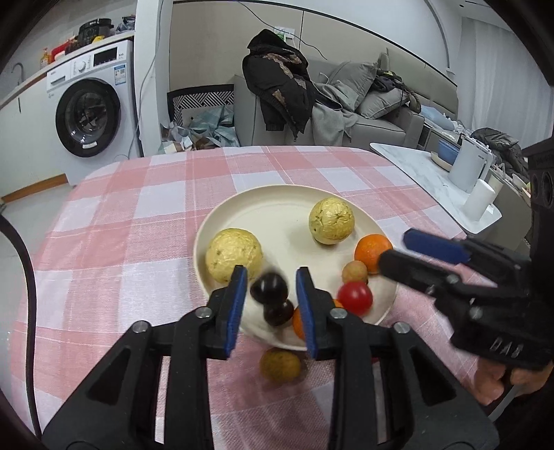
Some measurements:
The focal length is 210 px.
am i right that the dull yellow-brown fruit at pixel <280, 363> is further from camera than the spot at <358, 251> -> No
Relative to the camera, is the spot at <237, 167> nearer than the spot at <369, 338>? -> No
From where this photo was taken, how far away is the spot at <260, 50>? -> It's 843 mm away.
